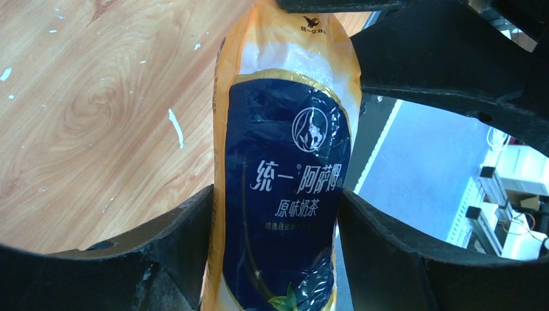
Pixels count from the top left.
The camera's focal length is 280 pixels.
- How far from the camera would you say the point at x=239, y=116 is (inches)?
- 4.0 in
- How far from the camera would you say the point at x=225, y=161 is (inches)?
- 4.2 in
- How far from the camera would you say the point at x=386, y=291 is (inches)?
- 3.2 in
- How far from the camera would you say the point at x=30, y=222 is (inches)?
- 7.2 in
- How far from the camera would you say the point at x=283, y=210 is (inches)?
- 4.2 in
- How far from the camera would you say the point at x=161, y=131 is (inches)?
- 8.9 in
